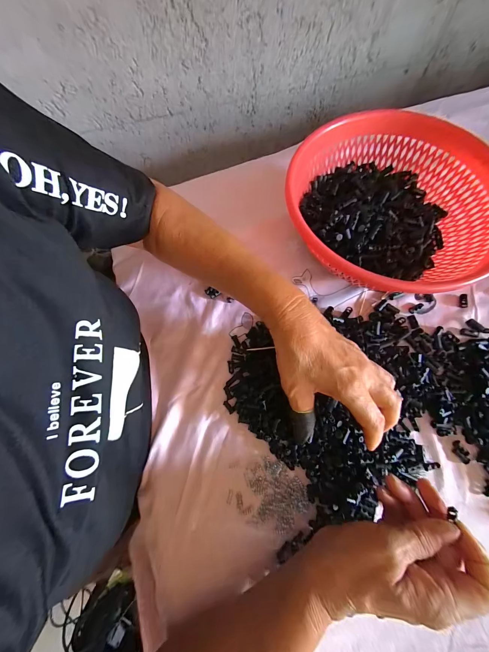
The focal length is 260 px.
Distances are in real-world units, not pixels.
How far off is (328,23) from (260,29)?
0.445 feet

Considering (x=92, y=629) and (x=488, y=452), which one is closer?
(x=488, y=452)

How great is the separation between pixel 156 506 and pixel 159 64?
71.8cm

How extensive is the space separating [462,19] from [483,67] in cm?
17.2

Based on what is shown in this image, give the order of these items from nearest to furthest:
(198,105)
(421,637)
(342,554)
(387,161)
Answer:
(342,554)
(421,637)
(387,161)
(198,105)

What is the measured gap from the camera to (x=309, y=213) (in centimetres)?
33.9

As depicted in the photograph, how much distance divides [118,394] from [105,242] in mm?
160

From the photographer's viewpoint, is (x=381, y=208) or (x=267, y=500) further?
(x=381, y=208)

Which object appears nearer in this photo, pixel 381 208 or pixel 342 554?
pixel 342 554

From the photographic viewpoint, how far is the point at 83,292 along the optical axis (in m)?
0.197

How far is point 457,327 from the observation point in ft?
1.100

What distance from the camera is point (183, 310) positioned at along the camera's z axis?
35.5cm

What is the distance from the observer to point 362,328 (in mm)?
326

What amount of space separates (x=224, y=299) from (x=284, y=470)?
0.735 ft

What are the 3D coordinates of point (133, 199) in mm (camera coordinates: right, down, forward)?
(-108, -123, 249)

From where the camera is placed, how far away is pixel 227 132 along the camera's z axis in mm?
624

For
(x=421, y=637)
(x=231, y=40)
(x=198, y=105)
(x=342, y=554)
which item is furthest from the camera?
(x=198, y=105)

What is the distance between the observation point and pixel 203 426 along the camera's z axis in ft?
1.005

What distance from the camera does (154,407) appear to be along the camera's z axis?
31.5 centimetres

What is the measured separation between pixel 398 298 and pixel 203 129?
58.4 centimetres

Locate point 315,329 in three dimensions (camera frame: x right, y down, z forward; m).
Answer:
(0.064, 0.003, 0.229)

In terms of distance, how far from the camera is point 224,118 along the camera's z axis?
1.957ft

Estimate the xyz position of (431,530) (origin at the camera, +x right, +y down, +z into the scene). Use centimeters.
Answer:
(14.7, 16.1, 20.1)
